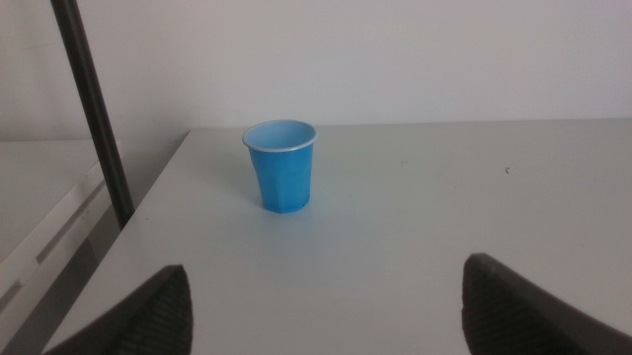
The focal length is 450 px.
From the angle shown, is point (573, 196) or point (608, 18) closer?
point (573, 196)

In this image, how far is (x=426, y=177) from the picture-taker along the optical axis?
496 mm

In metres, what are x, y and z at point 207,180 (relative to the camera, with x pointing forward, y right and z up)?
(0.511, -0.129, -0.002)

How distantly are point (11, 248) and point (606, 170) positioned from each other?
24.02 inches

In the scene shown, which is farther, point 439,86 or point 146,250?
point 439,86

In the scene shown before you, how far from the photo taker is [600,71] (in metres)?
0.588

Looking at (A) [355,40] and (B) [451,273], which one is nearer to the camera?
(B) [451,273]

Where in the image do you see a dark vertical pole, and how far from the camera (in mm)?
[94,108], 408 mm

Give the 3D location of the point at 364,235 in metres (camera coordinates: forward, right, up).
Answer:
(0.408, 0.040, -0.051)

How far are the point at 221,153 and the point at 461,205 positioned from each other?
0.304 m

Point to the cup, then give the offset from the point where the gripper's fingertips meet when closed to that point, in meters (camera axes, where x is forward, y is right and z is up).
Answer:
[281,164], offset (0.289, -0.039, 0.043)

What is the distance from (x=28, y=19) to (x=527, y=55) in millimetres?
644

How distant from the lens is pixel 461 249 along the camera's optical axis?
0.383 meters

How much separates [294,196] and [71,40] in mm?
239

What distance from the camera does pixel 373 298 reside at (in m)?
0.337

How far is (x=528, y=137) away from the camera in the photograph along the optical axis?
577 mm

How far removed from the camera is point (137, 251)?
40.0 cm

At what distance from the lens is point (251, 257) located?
387 mm

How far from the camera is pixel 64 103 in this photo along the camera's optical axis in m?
0.634
